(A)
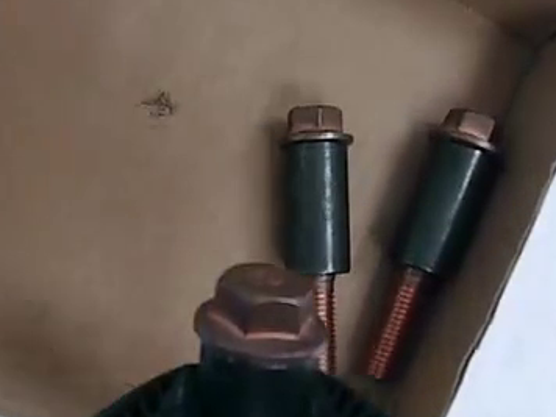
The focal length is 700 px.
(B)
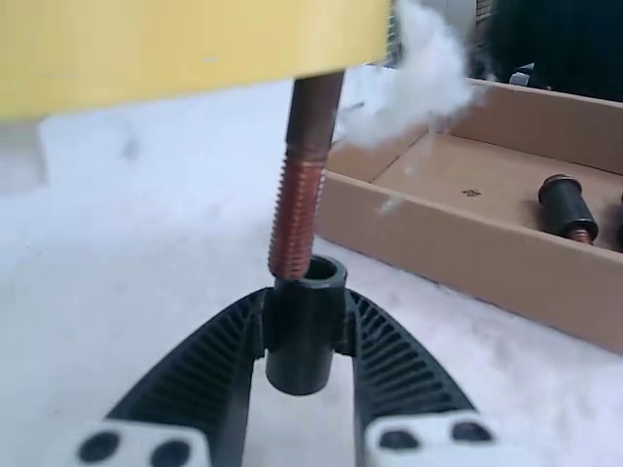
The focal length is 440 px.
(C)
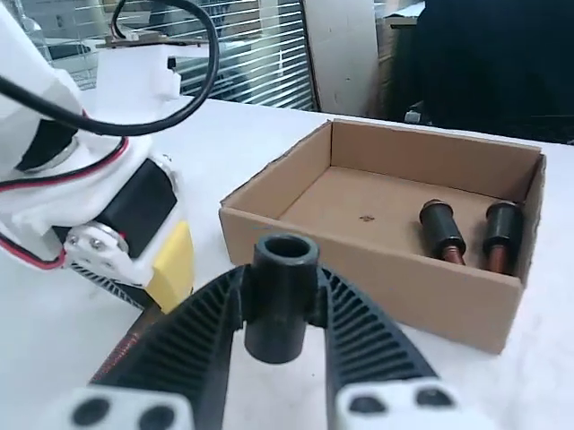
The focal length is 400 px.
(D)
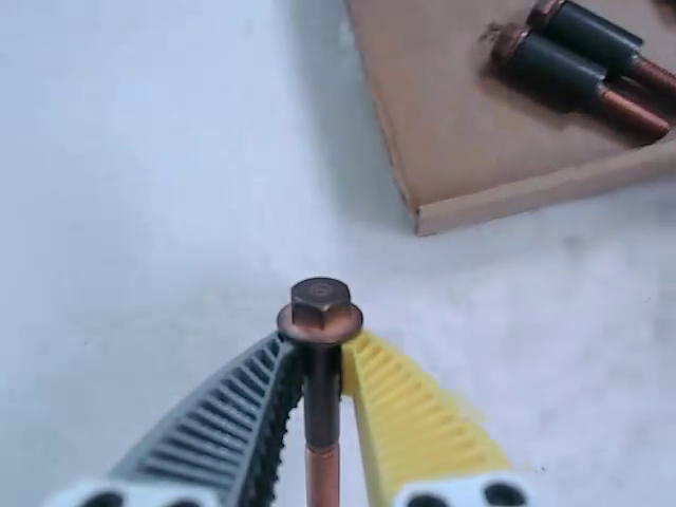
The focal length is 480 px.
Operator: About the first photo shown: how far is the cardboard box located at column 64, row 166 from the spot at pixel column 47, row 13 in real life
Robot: around 0.044 meters
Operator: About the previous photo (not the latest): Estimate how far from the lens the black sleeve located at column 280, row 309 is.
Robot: around 0.116 meters
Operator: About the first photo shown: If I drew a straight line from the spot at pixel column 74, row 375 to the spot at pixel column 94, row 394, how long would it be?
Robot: around 0.011 meters
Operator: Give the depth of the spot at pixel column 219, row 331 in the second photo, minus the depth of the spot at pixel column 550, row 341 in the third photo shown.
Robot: -0.081 meters
